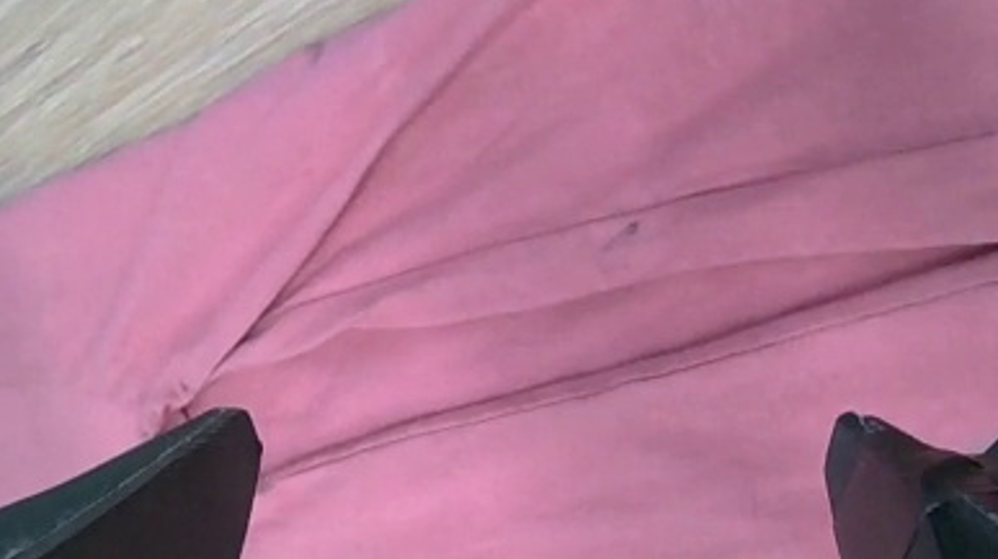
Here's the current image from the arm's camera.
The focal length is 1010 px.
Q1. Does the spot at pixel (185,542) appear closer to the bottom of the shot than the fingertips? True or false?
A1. True.

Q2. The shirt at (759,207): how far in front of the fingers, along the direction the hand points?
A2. 11.5 cm.

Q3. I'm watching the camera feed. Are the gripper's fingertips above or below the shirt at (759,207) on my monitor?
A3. Below.

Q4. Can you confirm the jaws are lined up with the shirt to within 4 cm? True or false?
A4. False.

